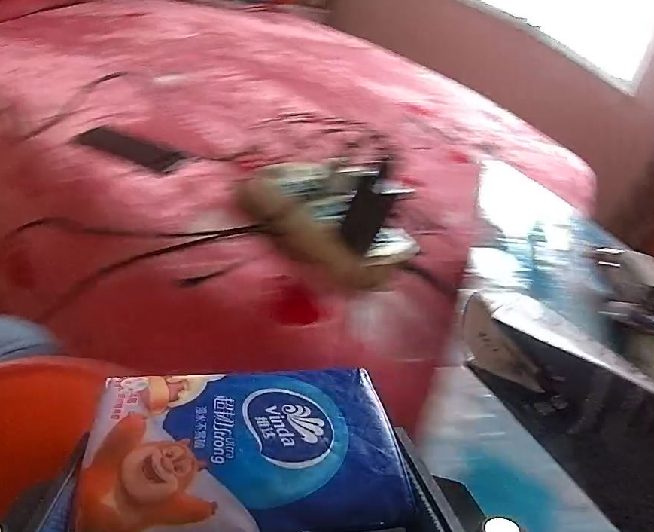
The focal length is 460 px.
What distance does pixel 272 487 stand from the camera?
0.278ft

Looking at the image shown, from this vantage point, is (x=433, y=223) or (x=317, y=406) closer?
(x=317, y=406)

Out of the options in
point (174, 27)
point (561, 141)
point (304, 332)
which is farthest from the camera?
point (561, 141)

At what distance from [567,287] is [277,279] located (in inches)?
9.89

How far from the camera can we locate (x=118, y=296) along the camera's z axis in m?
0.345

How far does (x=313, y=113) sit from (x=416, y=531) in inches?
30.39

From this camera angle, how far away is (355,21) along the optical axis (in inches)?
106.48

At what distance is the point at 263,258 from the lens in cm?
39.8

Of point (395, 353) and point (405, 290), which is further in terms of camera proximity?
point (405, 290)

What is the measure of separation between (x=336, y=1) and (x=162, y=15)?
186.1cm

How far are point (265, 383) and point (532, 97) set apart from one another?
278.0cm

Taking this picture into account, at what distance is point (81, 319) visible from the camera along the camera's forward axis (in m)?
0.344

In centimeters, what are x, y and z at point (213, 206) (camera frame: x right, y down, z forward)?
(-11.1, -6.0, 44.7)

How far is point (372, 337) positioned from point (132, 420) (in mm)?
282

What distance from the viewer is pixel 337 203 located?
46.6 cm

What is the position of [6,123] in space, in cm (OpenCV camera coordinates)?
(-40.7, -20.3, 48.0)

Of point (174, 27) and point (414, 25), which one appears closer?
point (174, 27)

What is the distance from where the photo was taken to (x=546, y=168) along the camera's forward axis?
43.10 inches

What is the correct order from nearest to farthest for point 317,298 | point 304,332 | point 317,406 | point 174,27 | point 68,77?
1. point 317,406
2. point 304,332
3. point 317,298
4. point 68,77
5. point 174,27

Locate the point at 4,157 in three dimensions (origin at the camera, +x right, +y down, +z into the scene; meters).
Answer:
(-0.374, -0.143, 0.444)

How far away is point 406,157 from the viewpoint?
29.28 inches

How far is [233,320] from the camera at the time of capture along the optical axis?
330 mm

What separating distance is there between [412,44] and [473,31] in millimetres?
400
